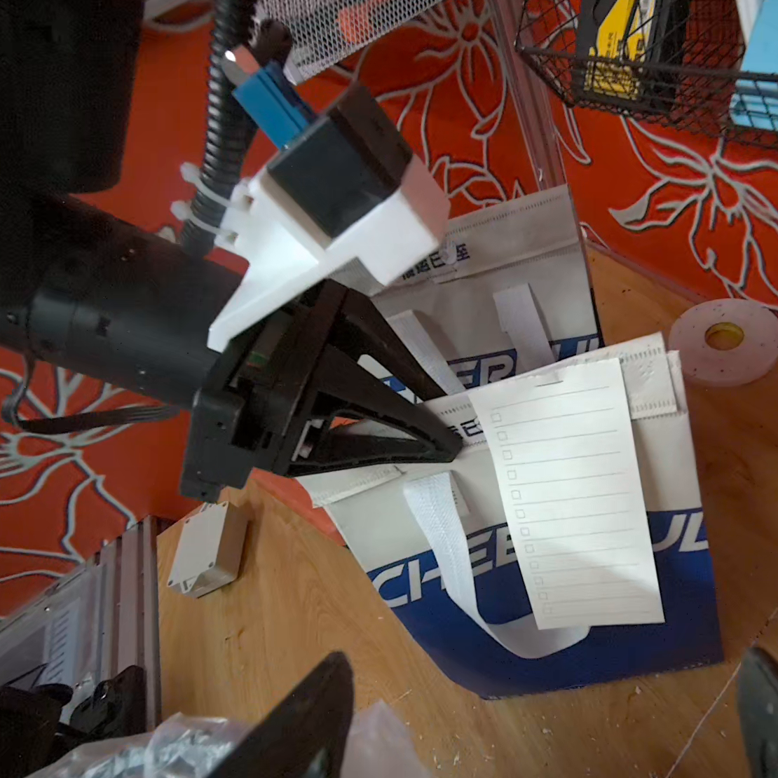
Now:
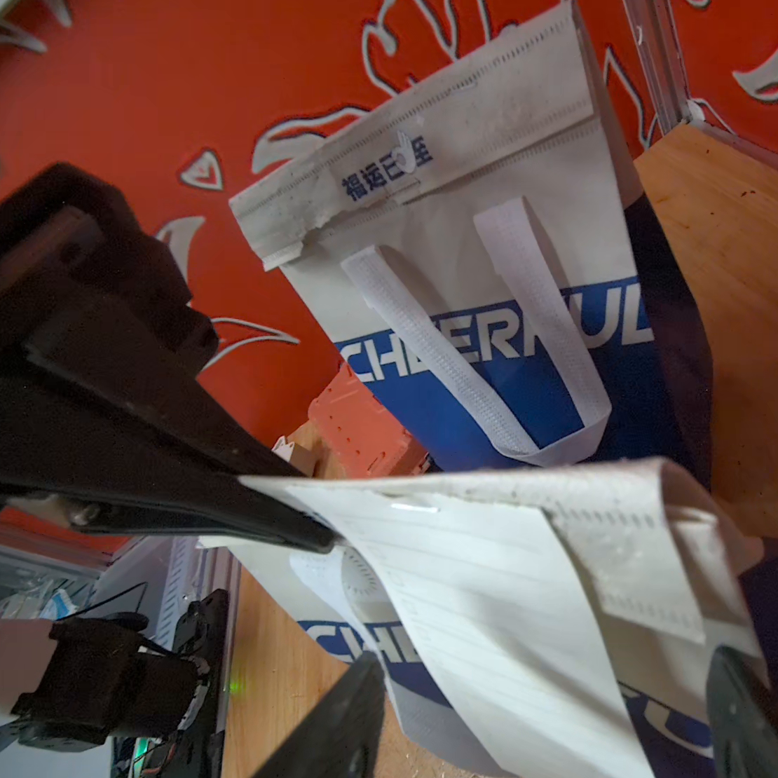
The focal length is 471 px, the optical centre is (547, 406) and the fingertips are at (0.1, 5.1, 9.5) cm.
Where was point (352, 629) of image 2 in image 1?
[429, 555]
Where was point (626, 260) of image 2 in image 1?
[590, 323]
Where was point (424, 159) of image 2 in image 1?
[463, 257]
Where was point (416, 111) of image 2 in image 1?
[463, 229]
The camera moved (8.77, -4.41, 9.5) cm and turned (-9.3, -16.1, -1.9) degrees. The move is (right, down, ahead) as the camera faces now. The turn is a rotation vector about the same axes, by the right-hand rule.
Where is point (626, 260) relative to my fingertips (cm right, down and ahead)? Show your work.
In image 1: (590, 323)
Lens distortion: small
With the camera's turn undone = (590, 323) rotated by (9.3, 16.1, 1.9) degrees = (741, 235)
Parallax in x = 741 − 626 = 115 px
Pixels from centre = 741 − 547 = 194 px
Depth = (focal length × move right − pixels from centre × move ahead) / parallax = (471 × 8.77 − 194 × 9.5) / 115 = (4130.67 − 1843) / 115 = 2287.67 / 115 = 19.9 cm
Right of the camera ≈ 3.3 cm
Down from the camera ≈ -5.8 cm
Offset = (right, down, depth) − fingertips = (3.3, -5.8, 19.9) − (0.1, 5.1, 9.5) = (3.2, -10.9, 10.4) cm
Between the fingers? no
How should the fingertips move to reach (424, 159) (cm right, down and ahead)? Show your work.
In image 1: (463, 257)
Lens distortion: small
With the camera's turn undone = (463, 257) rotated by (9.3, 16.1, 1.9) degrees = (602, 168)
Parallax in x = 602 − 424 = 178 px
Pixels from centre = 602 − 547 = 55 px
Depth = (focal length × move right − pixels from centre × move ahead) / parallax = (471 × 8.77 − 55 × 9.5) / 178 = (4130.67 − 522.5) / 178 = 3608.17 / 178 = 20.3 cm
Right of the camera ≈ -5.3 cm
Down from the camera ≈ -9.9 cm
Offset = (right, down, depth) − fingertips = (-5.3, -9.9, 20.3) − (0.1, 5.1, 9.5) = (-5.4, -15.0, 10.8) cm
Between the fingers? no
